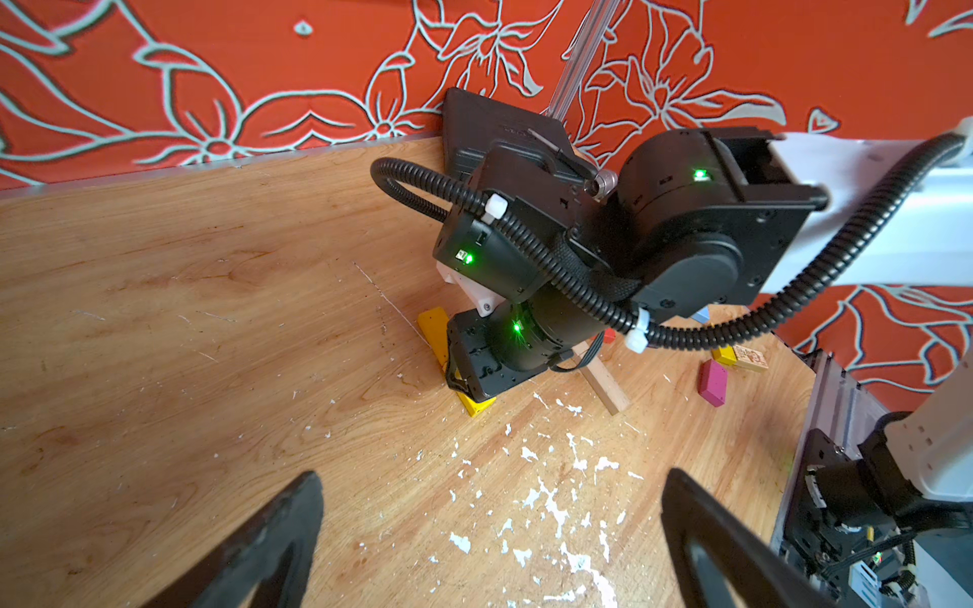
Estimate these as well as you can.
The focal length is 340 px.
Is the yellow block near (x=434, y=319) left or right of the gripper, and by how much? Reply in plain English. The left-right offset of the yellow block near (x=434, y=319) with respect to the end effector is 0.065 m left.
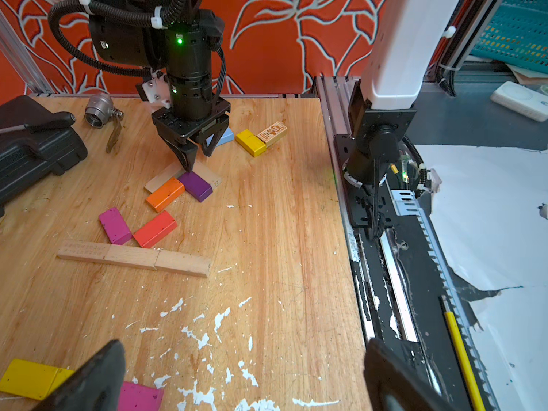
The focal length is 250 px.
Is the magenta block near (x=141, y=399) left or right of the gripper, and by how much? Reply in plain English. The left-right offset of the magenta block near (x=141, y=399) with respect to the end effector is 0.110 m left.
